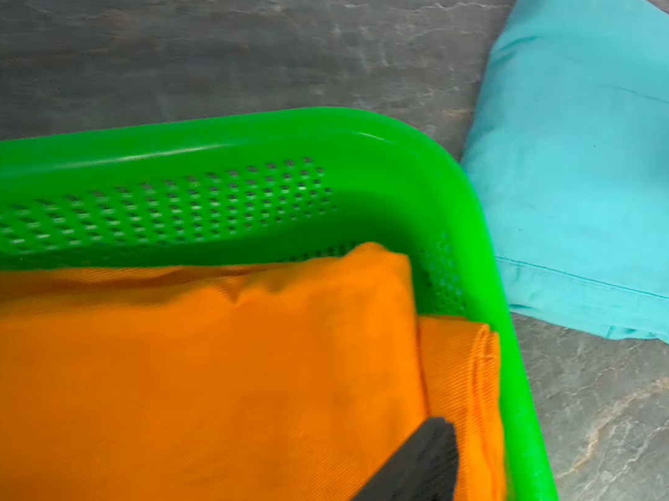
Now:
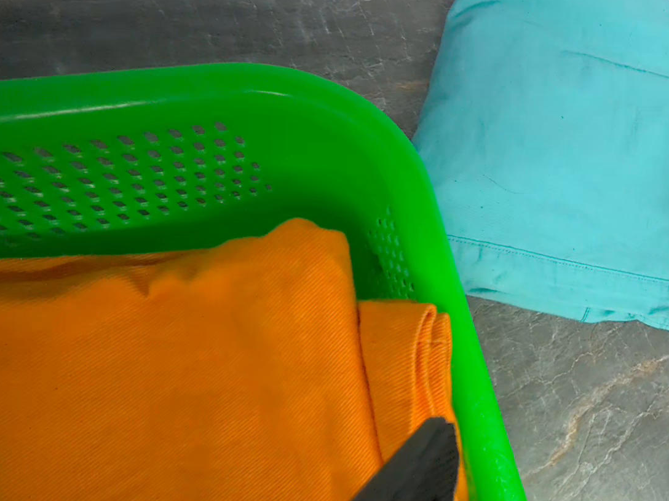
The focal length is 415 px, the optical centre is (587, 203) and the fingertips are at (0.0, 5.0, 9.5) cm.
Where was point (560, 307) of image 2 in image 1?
[588, 324]
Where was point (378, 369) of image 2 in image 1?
[437, 379]
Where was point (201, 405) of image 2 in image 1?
[279, 402]
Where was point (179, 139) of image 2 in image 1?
[272, 170]
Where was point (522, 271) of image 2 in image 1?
[555, 290]
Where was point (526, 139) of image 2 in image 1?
[561, 166]
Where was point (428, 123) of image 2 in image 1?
[474, 150]
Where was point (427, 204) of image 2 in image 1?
[480, 232]
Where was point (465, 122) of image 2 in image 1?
[508, 150]
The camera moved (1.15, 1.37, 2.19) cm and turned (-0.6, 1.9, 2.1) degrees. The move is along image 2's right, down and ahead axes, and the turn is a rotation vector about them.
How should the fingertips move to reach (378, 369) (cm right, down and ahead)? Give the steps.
Same point in image 1: (437, 379)
Lens distortion: small
Without the rotation = (437, 379) rotated by (0.6, -1.9, -2.1) degrees = (429, 382)
Parallax in x = 429 − 378 = 51 px
Pixels from centre = 429 − 587 = -158 px
Depth = (focal length × move right − pixels from centre × move ahead) / parallax = (415 × 1.15 − (-158) × 2.19) / 51 = (477.25 − (-346.02)) / 51 = 823.27 / 51 = 16.1 cm
Right of the camera ≈ -8.1 cm
Down from the camera ≈ 6.0 cm
Offset = (right, down, depth) − fingertips = (-8.1, 6.0, 16.1) − (0.0, 5.0, 9.5) = (-8.1, 1.0, 6.6) cm
Would the fingertips close on that exact spot? no
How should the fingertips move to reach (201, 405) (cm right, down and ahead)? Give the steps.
Same point in image 1: (279, 402)
Lens distortion: small
Without the rotation = (279, 402) rotated by (0.6, -1.9, -2.1) degrees = (266, 413)
Parallax in x = 266 − 201 = 65 px
Pixels from centre = 266 − 587 = -321 px
Depth = (focal length × move right − pixels from centre × move ahead) / parallax = (415 × 1.15 − (-321) × 2.19) / 65 = (477.25 − (-702.99)) / 65 = 1180.24 / 65 = 18.2 cm
Right of the camera ≈ -17.0 cm
Down from the camera ≈ 8.3 cm
Offset = (right, down, depth) − fingertips = (-17.0, 8.3, 18.2) − (0.0, 5.0, 9.5) = (-17.0, 3.3, 8.7) cm
Would the fingertips close on that exact spot? no
